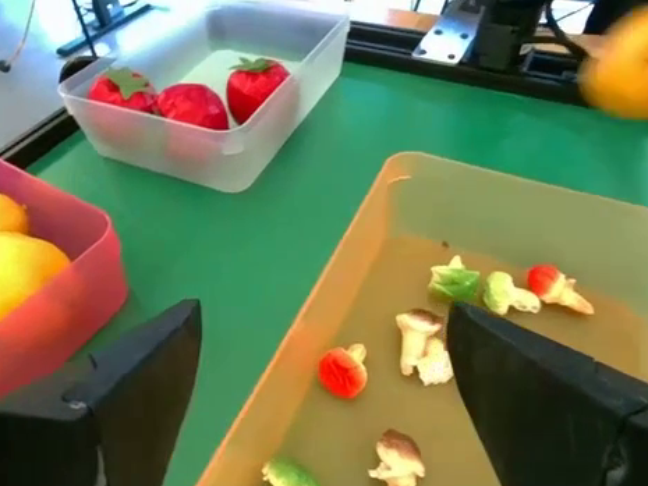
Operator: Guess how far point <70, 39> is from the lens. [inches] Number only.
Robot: 104.5
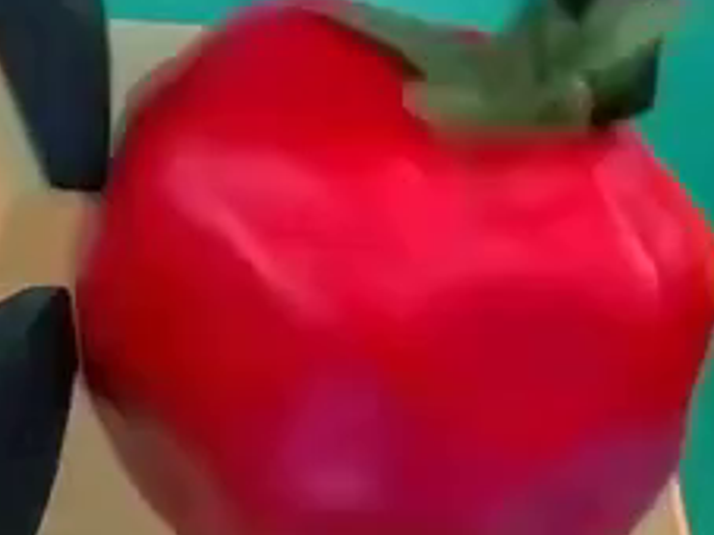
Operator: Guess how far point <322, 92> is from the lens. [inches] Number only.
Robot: 3.7
